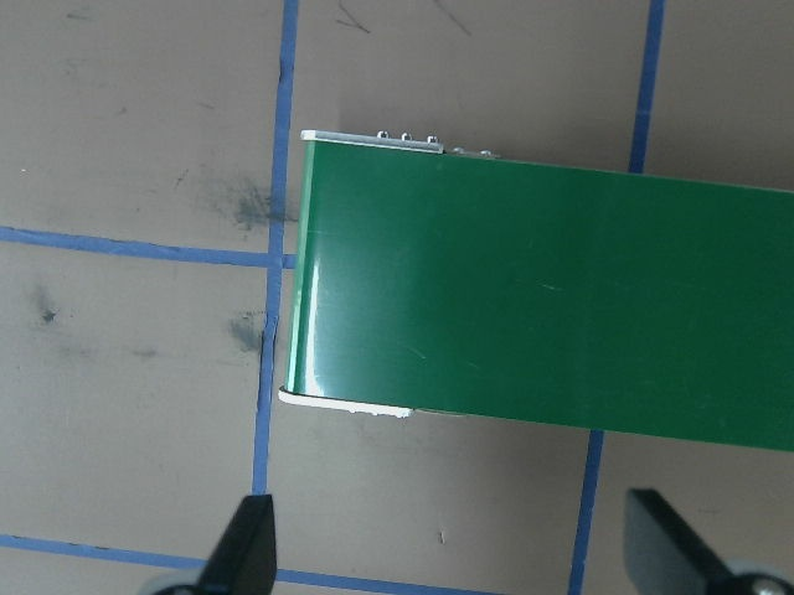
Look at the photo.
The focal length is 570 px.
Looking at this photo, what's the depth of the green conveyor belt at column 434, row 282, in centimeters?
33.3 cm.
